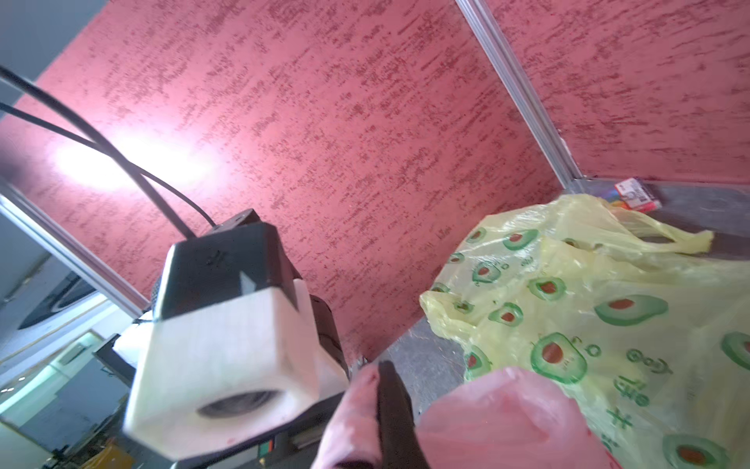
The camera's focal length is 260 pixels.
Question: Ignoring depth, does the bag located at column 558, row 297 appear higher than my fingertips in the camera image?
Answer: Yes.

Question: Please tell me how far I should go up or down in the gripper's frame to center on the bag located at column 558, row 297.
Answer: You'd move 167 mm down.

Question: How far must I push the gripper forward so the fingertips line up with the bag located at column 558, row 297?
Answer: 244 mm along the approach axis.

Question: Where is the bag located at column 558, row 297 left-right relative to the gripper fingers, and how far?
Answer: 274 mm to the right, more or less.

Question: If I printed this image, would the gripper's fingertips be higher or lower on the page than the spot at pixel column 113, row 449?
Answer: In the image, the gripper's fingertips appear higher than the spot at pixel column 113, row 449.

